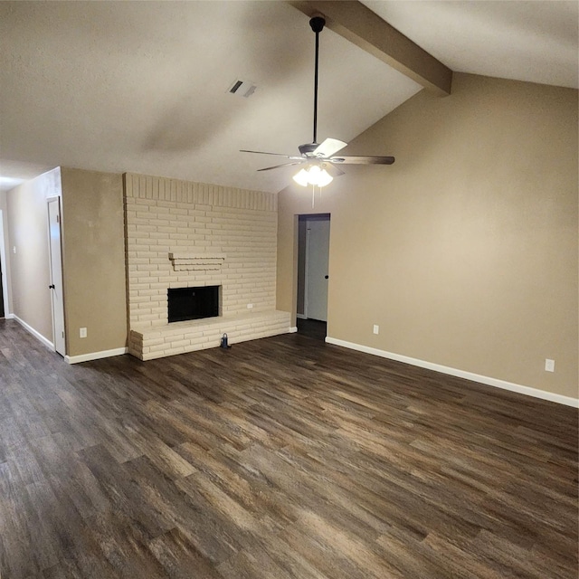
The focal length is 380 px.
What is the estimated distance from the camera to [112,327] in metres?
4.85

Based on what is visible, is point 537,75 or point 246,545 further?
point 537,75

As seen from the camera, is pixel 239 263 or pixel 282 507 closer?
pixel 282 507

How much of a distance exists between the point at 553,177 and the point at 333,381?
294 cm

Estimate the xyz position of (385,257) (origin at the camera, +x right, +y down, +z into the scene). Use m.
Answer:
(1.26, -0.42, 4.93)

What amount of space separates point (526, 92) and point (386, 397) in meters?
3.27

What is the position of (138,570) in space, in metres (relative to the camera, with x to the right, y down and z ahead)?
(-0.68, 1.28, 1.72)

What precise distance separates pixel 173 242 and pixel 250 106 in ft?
7.08

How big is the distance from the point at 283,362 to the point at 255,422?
5.37ft

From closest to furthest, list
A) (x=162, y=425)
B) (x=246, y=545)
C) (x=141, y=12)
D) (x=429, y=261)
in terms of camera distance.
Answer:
(x=246, y=545) < (x=141, y=12) < (x=162, y=425) < (x=429, y=261)

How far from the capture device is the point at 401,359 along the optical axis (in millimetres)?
4852

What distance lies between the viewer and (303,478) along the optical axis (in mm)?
2428

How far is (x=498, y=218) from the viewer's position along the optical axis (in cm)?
395

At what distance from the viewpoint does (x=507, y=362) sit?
3973 mm

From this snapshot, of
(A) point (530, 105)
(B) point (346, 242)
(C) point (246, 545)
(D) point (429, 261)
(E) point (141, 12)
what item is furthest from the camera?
(B) point (346, 242)

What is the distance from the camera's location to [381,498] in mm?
2250

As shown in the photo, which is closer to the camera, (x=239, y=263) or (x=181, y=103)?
(x=181, y=103)

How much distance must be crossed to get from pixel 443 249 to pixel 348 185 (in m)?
1.62

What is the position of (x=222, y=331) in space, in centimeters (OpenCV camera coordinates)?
(-96, 60, 540)

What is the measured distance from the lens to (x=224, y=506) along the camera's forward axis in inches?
84.8

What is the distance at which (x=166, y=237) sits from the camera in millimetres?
5129

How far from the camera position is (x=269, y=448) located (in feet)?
9.09

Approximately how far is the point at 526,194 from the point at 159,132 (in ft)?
12.4
